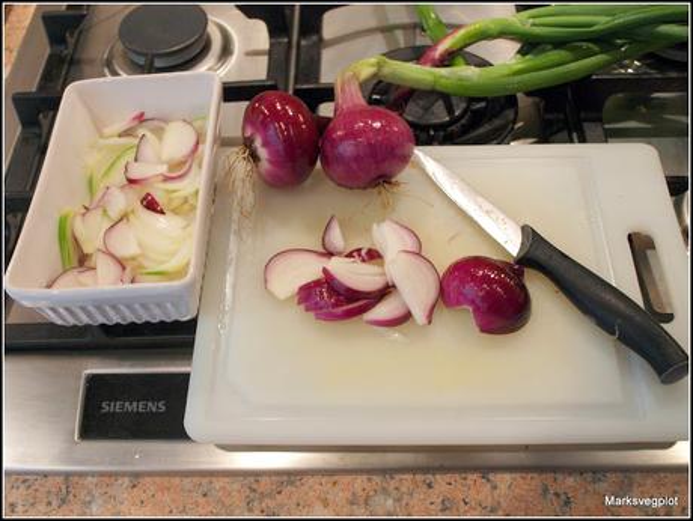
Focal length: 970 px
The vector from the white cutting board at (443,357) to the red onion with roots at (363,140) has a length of one hundred thirty-nine millimetres.
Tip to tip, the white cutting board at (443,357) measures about two hundred ninety-eight millimetres.
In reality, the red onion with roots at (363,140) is fifty-seven millimetres wide.
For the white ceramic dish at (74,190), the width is one hundred six millimetres.
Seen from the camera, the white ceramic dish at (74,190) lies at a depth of six hundred nine millimetres.
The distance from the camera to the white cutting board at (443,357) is five hundred seventy-three millimetres.
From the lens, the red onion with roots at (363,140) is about five hundred eighty-five millimetres away.
